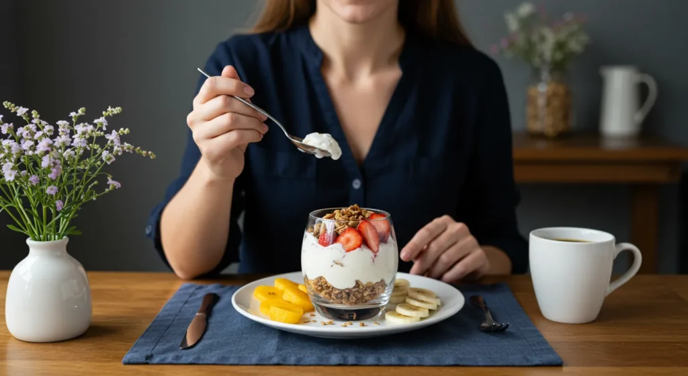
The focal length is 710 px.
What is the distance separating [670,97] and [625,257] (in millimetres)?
706

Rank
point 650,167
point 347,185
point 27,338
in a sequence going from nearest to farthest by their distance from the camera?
point 27,338 < point 347,185 < point 650,167

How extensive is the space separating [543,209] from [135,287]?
2.26m

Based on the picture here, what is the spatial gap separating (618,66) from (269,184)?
2.10 meters

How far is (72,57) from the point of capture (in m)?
2.94

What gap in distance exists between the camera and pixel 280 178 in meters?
1.48

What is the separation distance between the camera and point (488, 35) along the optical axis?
119 inches

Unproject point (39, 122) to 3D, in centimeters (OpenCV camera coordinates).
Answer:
(-39, -8, 90)

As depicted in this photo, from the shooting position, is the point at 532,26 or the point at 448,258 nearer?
the point at 448,258

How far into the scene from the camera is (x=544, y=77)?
284 centimetres

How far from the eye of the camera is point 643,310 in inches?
42.0

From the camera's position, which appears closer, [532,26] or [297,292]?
[297,292]

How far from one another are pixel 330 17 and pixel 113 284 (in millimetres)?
738

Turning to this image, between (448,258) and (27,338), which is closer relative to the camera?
(27,338)

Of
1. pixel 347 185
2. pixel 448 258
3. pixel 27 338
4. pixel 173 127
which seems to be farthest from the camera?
pixel 173 127

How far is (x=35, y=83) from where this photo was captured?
9.68ft

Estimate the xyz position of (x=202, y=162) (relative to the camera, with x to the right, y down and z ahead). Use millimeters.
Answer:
(-245, -44, 1238)

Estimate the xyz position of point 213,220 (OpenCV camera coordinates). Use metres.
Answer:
(-0.23, 0.06, 1.28)

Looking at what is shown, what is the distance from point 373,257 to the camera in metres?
0.93

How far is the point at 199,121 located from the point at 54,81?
2143 mm

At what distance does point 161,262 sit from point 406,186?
73.8 inches

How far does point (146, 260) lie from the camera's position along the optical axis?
10.2 feet

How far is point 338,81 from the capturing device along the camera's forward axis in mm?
1580
